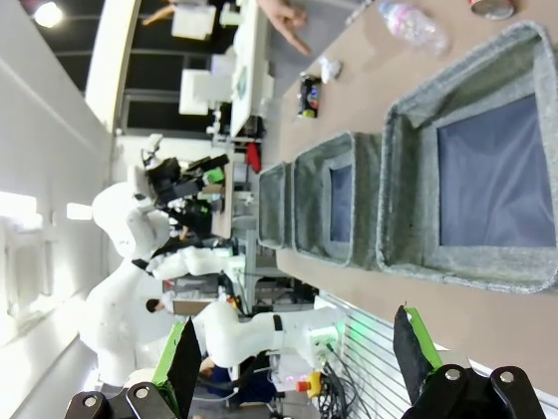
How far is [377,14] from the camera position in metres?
0.621

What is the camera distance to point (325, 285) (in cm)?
82.2

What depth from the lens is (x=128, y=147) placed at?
5.969 m

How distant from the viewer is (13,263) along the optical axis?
2337 mm

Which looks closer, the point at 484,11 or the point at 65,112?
the point at 484,11

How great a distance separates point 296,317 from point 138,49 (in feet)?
19.575

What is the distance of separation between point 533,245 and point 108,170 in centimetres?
650.8

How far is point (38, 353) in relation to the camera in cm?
255.8

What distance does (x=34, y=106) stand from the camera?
2.748 metres

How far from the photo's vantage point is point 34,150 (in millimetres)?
2832

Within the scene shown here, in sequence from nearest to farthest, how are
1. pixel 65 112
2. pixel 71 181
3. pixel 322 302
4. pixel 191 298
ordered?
pixel 322 302, pixel 191 298, pixel 65 112, pixel 71 181

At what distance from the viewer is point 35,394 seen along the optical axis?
7.612 feet

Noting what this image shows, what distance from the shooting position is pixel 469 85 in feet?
1.133

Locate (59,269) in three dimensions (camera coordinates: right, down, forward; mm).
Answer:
(-2412, 631, 3447)

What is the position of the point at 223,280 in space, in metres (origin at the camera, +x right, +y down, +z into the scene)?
(-0.434, 0.554, 2.787)

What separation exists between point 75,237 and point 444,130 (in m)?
4.654

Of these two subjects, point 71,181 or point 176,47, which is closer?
point 71,181

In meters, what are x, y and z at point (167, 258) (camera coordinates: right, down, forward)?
(-0.747, 0.326, 2.352)

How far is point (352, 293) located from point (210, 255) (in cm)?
183.1

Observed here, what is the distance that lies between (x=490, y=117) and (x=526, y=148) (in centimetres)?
6.6

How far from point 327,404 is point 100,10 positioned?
19.396ft

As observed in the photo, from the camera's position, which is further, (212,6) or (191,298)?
(212,6)

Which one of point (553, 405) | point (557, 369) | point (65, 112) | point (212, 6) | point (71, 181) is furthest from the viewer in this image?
point (212, 6)
